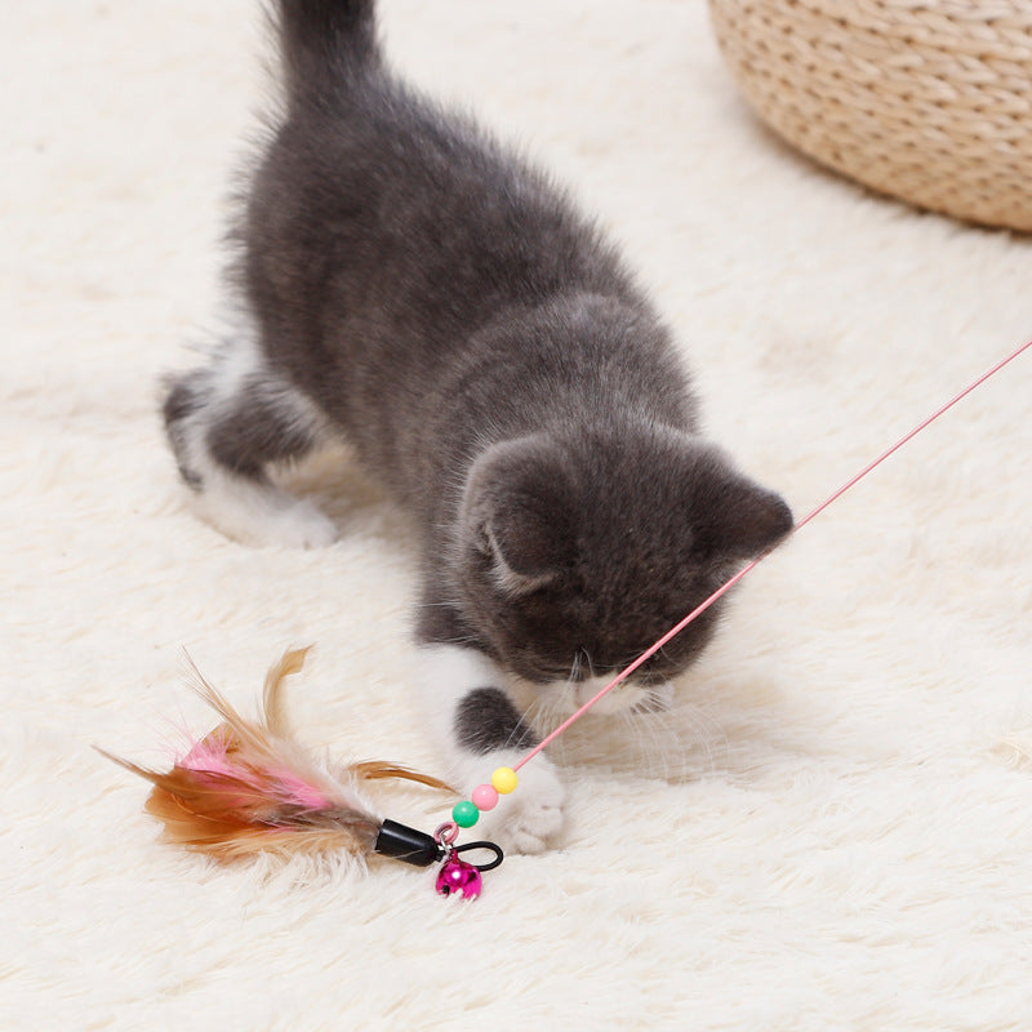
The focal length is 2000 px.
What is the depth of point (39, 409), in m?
0.704
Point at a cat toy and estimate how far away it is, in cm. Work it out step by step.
Position in the image: (323, 799)
Endpoints: (181, 844), (1026, 347)
Size in pixels = √((1026 - 181)² + (844 - 347)²) = 980 px
Actual size ≈ 24.5 cm
Distance from the camera = focal length × actual size / size in pixels = 2000 × 24.5 / 980 = 50.0 cm
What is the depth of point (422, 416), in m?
0.586
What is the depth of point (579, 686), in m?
0.511
